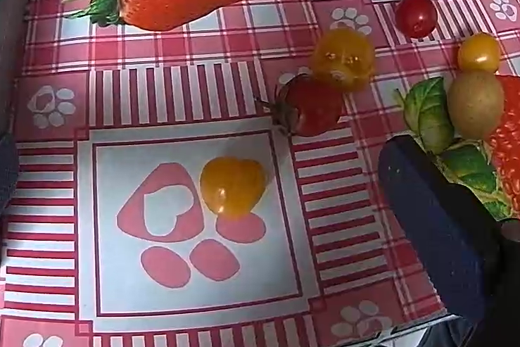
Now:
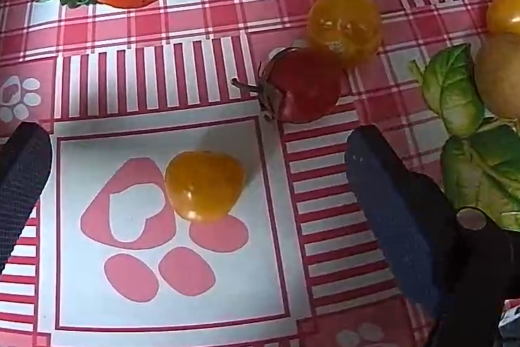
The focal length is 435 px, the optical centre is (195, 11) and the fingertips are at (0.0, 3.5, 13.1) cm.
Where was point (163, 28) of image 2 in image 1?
[187, 50]
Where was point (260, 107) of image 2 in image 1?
[273, 122]
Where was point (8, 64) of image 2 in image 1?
[40, 74]
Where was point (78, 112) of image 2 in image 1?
[112, 121]
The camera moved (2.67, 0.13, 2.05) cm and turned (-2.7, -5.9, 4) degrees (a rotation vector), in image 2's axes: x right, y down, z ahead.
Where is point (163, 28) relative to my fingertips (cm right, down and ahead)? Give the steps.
Same point in image 1: (187, 50)
Lens distortion: small
Without the rotation = (187, 50) rotated by (2.7, 5.9, -4) degrees = (234, 28)
Parallax in x = 234 − 163 = 71 px
Pixels from centre = 234 − 195 = 39 px
Depth = (focal length × move right − pixels from centre × move ahead) ÷ parallax = (435 × 2.67 − 39 × 2.05) ÷ 71 = (1161.45 − 79.95) ÷ 71 = 1081.5 ÷ 71 = 15.2 cm
Right of the camera = (x − centre x) × depth ÷ focal length = (163 − 195) × 15.2 ÷ 435 = -1.1 cm
Down from the camera = (y − centre y) × depth ÷ focal length = (28 − 11) × 15.2 ÷ 435 = 0.6 cm
Offset = (right, down, depth) − fingertips = (-1.1, 0.6, 15.2) − (0.0, 3.5, 13.1) = (-1.1, -2.9, 2.1) cm
Between the fingers? no
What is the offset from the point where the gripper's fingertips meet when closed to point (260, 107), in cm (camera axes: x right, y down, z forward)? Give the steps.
Same point in image 1: (273, 122)
Lens distortion: small
Without the rotation = (273, 122) rotated by (2.7, 5.9, -4) degrees = (326, 96)
Parallax in x = 326 − 260 = 66 px
Pixels from centre = 326 − 195 = 131 px
Depth = (focal length × move right − pixels from centre × move ahead) ÷ parallax = (435 × 2.67 − 131 × 2.05) ÷ 66 = (1161.45 − 268.55) ÷ 66 = 892.9 ÷ 66 = 13.5 cm
Right of the camera = (x − centre x) × depth ÷ focal length = (260 − 195) × 13.5 ÷ 435 = 2.0 cm
Down from the camera = (y − centre y) × depth ÷ focal length = (107 − 11) × 13.5 ÷ 435 = 3.0 cm
Offset = (right, down, depth) − fingertips = (2.0, 3.0, 13.5) − (0.0, 3.5, 13.1) = (2.0, -0.5, 0.4) cm
Between the fingers? maybe
